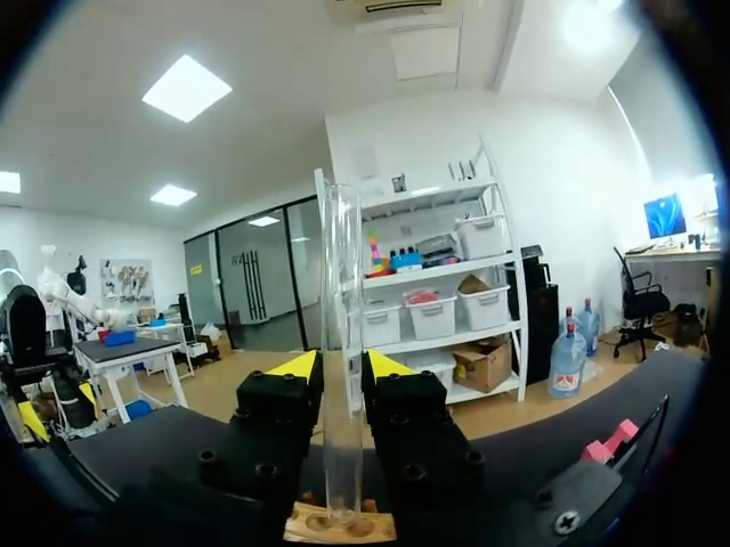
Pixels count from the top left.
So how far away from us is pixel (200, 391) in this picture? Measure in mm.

~2037 millimetres

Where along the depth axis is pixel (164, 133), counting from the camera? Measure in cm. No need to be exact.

~164 centimetres

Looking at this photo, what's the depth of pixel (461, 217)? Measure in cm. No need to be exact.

~174 centimetres

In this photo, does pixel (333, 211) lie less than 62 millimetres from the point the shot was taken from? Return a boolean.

false

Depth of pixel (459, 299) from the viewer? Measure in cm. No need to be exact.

~140 centimetres

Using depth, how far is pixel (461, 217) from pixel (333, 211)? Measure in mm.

~1893 millimetres

